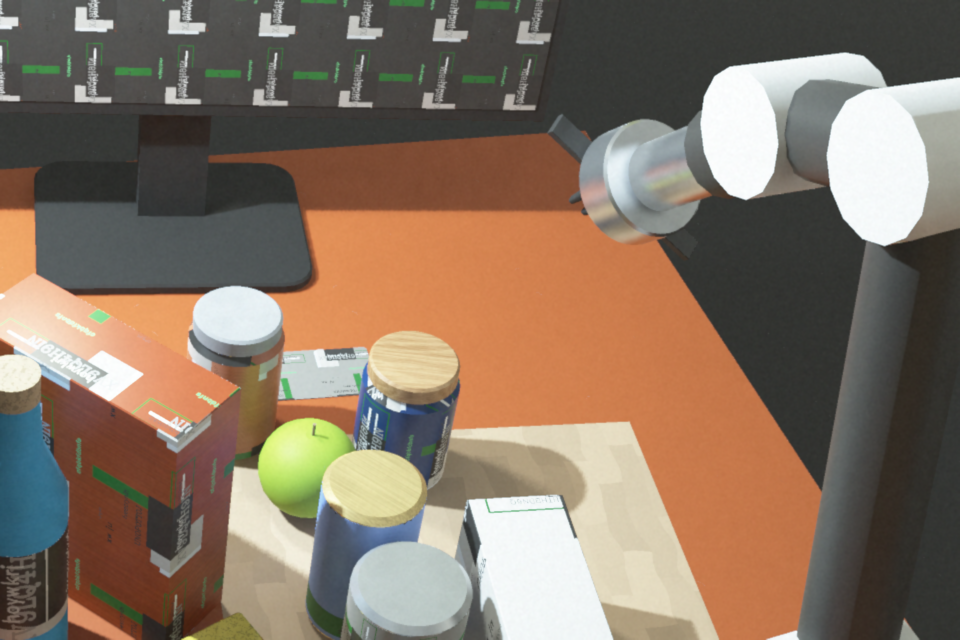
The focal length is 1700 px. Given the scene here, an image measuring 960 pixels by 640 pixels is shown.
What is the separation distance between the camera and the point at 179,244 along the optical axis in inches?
54.63

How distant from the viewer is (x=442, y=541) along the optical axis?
1196 mm

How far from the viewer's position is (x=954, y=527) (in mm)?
2347

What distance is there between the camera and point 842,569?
93.4 cm

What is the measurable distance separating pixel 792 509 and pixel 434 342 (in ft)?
1.007

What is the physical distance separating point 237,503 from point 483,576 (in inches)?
8.52

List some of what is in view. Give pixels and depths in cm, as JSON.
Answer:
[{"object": "monitor", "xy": [242, 75], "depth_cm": 132.7}]

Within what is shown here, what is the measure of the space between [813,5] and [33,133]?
5.324 feet

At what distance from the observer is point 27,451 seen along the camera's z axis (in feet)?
3.111

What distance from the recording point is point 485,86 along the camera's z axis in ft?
4.532

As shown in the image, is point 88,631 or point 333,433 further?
point 333,433

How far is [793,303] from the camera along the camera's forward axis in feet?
8.800

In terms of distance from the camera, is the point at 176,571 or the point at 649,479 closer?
the point at 176,571

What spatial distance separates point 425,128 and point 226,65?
5.206ft

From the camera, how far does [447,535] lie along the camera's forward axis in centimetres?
120.2

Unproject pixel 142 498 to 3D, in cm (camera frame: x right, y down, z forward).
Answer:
(-20.0, 10.6, 100.6)

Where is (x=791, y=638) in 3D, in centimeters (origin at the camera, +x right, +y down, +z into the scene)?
(18.0, 18.5, 98.4)

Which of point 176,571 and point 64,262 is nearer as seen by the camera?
point 176,571
